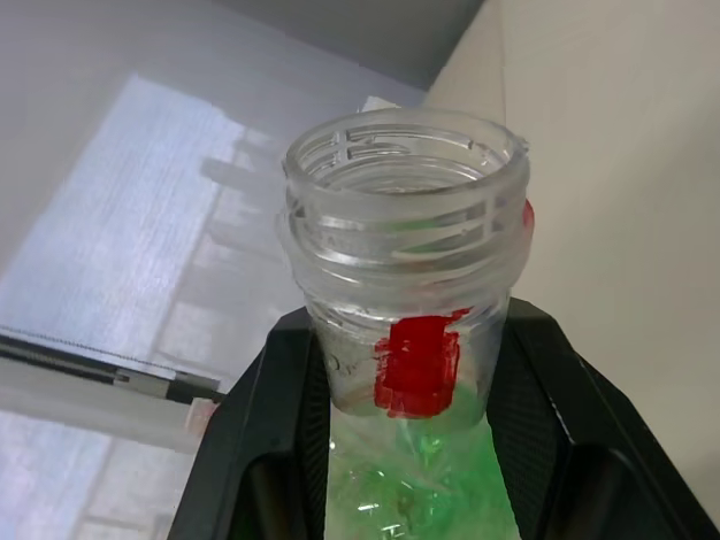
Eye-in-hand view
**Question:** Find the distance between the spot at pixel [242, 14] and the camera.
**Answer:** around 86.9 centimeters

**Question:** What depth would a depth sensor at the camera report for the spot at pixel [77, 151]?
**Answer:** around 74.7 centimeters

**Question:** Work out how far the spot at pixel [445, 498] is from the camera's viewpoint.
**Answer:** around 9.3 centimeters

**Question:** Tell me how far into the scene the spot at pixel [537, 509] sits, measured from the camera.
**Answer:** around 6.5 centimeters

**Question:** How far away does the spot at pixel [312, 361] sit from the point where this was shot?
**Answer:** around 7.3 centimeters

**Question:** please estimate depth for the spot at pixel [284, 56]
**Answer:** around 88.8 centimeters

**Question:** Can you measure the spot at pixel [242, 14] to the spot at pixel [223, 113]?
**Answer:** around 21.1 centimeters

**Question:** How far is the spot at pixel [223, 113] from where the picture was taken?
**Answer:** around 83.0 centimeters

